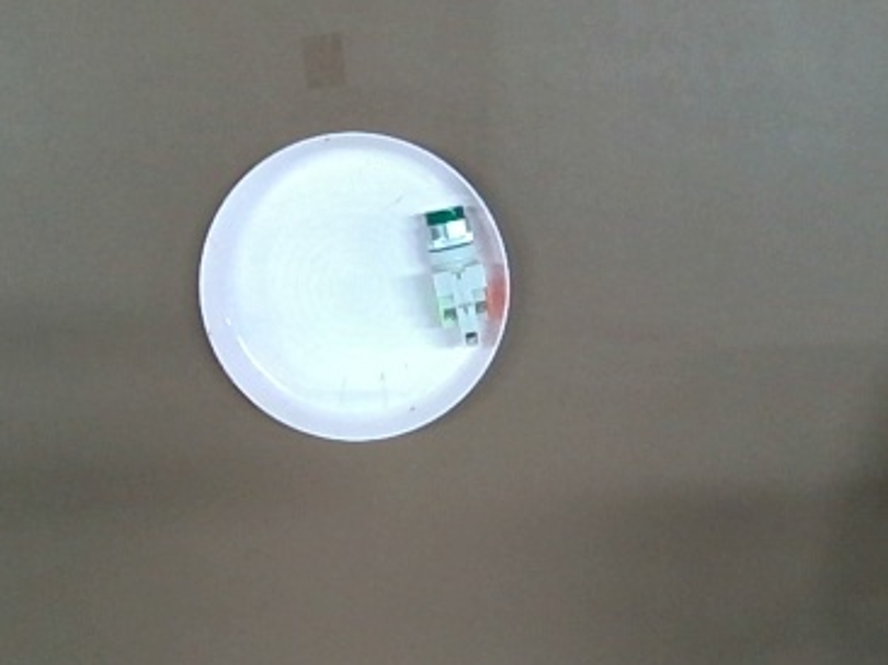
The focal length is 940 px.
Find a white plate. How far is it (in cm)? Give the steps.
Location: (314, 282)
Edges: (200, 287), (508, 287)
Size in the image = 508 - 200 = 308 px
True size ~ 18.6 cm
Distance = focal length * true size / size in the image = 940 * 18.6 / 308 = 56.8 cm
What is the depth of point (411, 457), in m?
0.600
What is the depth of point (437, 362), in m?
0.584
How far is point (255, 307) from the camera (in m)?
0.575
